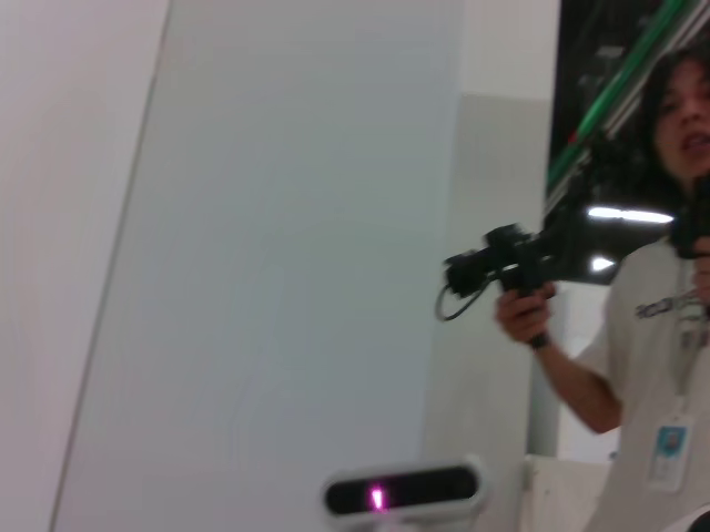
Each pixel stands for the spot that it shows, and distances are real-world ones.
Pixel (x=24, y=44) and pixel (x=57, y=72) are 2.3 inches apart.
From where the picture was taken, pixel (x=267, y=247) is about 32.3 inches away.
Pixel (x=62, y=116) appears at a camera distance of 26.1 inches.
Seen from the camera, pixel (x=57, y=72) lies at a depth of 25.3 inches.
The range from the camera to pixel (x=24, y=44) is 23.1 inches.
